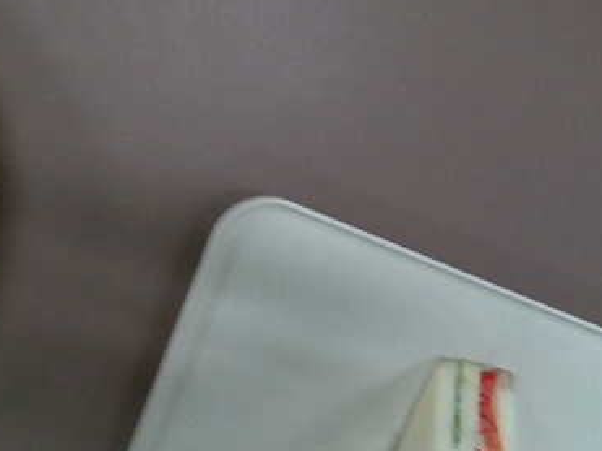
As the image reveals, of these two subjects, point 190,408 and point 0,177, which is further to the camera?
point 190,408

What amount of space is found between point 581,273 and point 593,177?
5.8 centimetres

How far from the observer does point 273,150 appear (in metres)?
0.36

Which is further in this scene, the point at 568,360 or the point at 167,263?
the point at 568,360

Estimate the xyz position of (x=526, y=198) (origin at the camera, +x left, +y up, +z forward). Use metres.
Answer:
(-0.131, 0.015, 0.378)

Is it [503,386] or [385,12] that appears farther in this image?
[503,386]

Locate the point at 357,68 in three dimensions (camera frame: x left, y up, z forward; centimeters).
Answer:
(-3.0, 8.5, 35.7)

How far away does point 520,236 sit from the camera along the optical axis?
1.254 ft

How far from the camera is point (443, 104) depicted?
364 mm

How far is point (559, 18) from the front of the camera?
14.27 inches

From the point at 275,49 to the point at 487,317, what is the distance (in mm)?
203

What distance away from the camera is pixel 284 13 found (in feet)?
1.14

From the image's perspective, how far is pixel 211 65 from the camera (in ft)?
1.15

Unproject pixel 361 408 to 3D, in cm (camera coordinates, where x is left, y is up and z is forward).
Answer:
(-3.8, -11.6, 39.2)

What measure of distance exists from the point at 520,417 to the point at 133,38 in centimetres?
32.8

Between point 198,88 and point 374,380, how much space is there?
203mm

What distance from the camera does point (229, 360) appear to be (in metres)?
0.38

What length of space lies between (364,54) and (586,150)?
0.14 metres

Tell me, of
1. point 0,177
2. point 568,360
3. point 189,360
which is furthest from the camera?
point 568,360

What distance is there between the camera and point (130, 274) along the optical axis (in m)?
0.36

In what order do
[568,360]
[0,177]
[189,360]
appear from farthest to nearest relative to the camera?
[568,360], [189,360], [0,177]

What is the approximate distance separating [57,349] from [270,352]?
0.421 ft

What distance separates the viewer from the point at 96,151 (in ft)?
1.15
